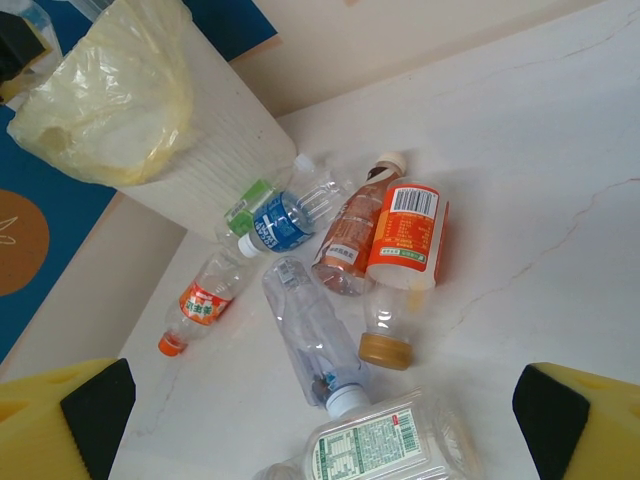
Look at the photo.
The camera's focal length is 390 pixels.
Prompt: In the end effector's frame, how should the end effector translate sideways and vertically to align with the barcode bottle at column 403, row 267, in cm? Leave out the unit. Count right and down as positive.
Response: (6.3, 8.5)

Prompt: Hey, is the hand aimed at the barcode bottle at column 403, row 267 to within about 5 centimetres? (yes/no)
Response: no

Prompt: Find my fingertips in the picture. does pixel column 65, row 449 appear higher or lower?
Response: lower

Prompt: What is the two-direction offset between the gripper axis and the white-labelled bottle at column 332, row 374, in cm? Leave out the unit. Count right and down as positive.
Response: (0.8, 15.8)

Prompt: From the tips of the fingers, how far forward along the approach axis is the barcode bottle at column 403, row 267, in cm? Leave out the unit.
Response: 19.6

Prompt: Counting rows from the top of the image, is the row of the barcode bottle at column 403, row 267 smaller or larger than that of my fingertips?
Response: smaller

